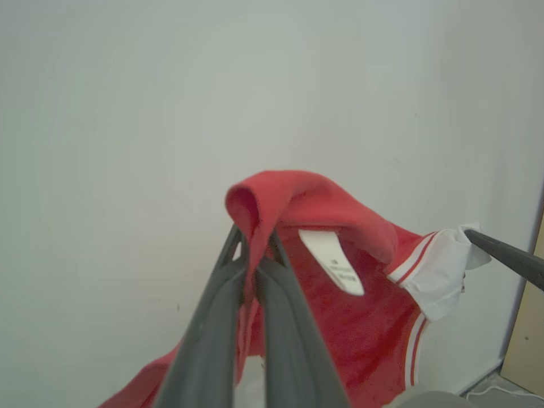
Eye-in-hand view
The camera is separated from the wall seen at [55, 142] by 247 mm.
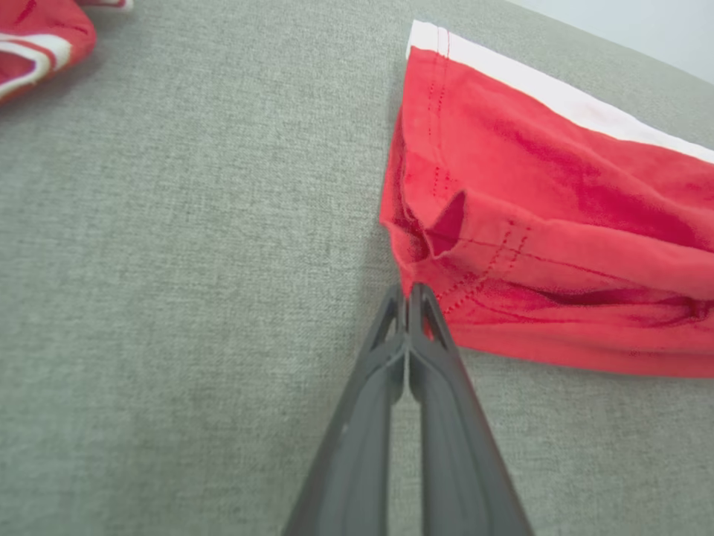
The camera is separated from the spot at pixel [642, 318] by 118 mm.
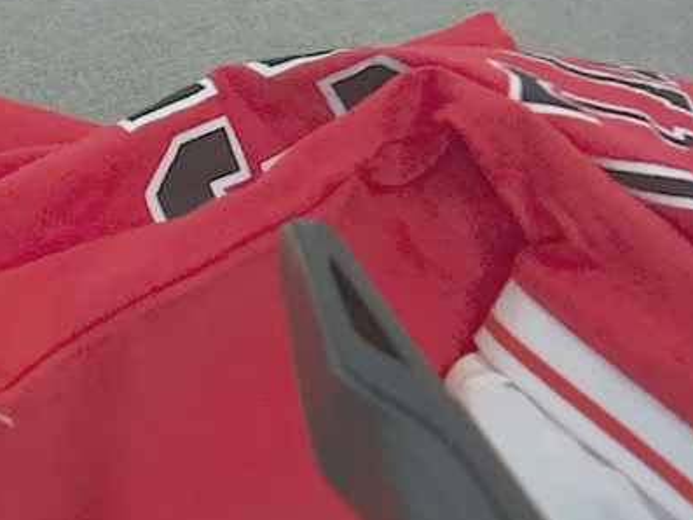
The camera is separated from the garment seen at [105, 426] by 153 mm.
